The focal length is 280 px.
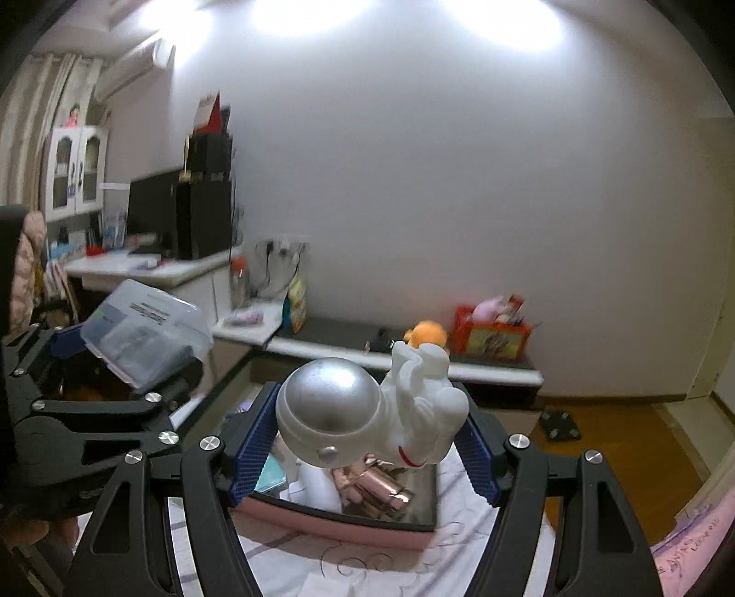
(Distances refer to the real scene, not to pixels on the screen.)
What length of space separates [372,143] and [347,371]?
4.167 feet

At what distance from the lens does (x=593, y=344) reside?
126.4 cm

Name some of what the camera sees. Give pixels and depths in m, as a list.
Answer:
- orange plush toy (427, 335): 1.081 m
- low white bench (368, 354): 1.118 m
- flosser box (147, 331): 0.126 m
- red box (492, 335): 1.119 m

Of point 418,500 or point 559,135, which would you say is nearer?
point 418,500

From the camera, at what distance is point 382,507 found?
213mm

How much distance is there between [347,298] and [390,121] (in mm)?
870

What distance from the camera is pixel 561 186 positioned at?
1.018 meters

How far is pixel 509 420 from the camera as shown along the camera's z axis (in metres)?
1.038

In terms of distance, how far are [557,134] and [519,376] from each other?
46.52 inches

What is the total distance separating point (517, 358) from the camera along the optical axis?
44.98 inches

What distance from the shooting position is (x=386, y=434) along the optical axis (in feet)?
0.280

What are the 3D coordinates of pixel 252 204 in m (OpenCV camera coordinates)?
(-0.545, -0.550, 1.267)

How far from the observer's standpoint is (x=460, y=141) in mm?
1035

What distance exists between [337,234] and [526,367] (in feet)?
3.439

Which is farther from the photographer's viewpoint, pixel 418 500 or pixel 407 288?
pixel 407 288

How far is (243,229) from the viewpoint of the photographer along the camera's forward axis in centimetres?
132.2

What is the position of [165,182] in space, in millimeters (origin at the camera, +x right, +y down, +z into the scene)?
(-1035, -696, 1106)

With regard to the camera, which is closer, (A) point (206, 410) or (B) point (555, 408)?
(A) point (206, 410)
